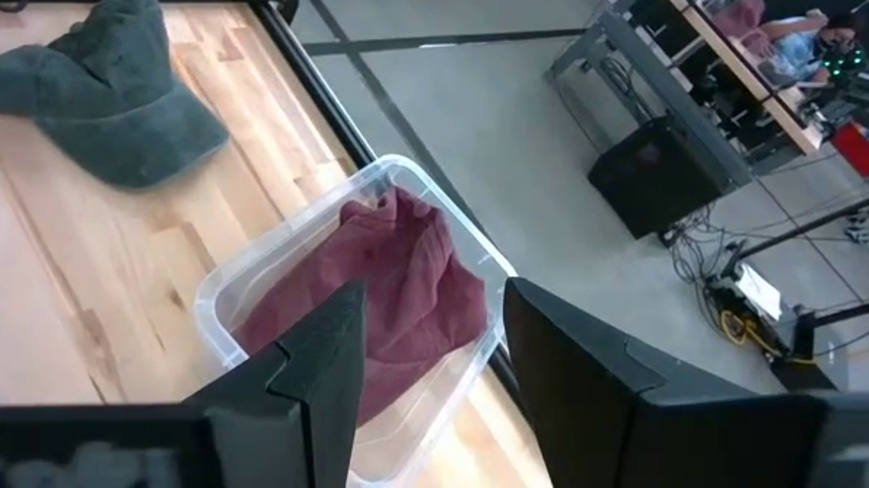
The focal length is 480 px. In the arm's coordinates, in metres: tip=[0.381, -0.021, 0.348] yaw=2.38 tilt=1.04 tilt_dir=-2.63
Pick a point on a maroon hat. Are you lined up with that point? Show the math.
Maroon hat: at (388, 248)
Going straight down, the gripper lands at: (210, 478)
Offset right in the picture ≈ 0.094 m
Offset up in the picture ≈ 0.170 m
Picture right, in the arm's axes = (cos(yaw), sin(yaw)) = (cos(2.38), sin(2.38)) = (-0.724, 0.690)
Picture up, in the arm's axes = (-sin(yaw), cos(yaw)) = (-0.690, -0.724)
Move = offset right * picture right + offset up * picture up = 0.094 * (-0.724, 0.690) + 0.170 * (-0.690, -0.724) = (-0.185, -0.058) m
Target = tip + move = (0.381, -0.021) + (-0.185, -0.058) = (0.196, -0.079) m
Length of the move = sqrt((-0.185)^2 + (-0.058)^2) = 0.194 m
Lined up (within 0.02 m)? 0.194 >= 0.02, so no
